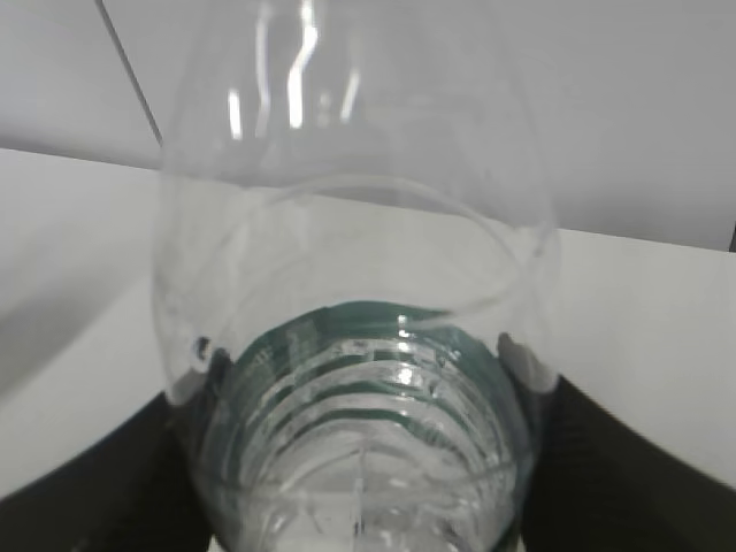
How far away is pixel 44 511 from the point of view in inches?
2.60

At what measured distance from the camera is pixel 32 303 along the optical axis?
0.36 metres

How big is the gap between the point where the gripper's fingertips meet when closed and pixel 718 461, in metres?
0.17

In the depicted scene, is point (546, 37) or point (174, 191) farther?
point (174, 191)

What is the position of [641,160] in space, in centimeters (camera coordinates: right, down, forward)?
(14.2, -5.0, 29.8)

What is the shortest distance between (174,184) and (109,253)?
0.269ft

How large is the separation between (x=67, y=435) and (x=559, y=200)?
294 mm

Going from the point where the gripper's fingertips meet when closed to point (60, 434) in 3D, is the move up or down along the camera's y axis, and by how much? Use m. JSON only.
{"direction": "down", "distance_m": 0.063}

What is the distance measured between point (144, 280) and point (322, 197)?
132mm

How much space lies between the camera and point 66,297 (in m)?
0.36

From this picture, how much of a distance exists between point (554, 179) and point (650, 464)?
27.2 centimetres

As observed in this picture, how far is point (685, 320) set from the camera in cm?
26.2

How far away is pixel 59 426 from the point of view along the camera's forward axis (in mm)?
285

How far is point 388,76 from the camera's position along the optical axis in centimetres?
36.4

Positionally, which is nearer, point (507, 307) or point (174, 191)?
point (507, 307)

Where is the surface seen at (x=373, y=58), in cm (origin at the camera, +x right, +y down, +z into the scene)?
(0.2, -12.6, 36.2)

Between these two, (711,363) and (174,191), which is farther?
(174,191)

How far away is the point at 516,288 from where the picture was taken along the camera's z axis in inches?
12.15

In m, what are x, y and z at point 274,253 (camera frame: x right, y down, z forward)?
(-0.063, -0.001, 0.367)

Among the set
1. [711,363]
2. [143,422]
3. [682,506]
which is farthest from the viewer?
[711,363]

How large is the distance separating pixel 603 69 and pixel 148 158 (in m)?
0.37

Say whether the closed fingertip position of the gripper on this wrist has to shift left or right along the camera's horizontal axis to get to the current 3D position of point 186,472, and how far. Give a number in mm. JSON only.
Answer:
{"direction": "left", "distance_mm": 28}

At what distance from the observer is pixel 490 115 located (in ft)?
1.14

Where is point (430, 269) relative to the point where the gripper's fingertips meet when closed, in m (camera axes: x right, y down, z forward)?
(0.037, -0.017, 0.212)

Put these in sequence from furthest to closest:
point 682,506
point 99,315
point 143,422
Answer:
point 99,315 → point 143,422 → point 682,506

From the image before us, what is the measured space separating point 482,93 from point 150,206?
25.9 cm

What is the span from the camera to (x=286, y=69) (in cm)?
39.3
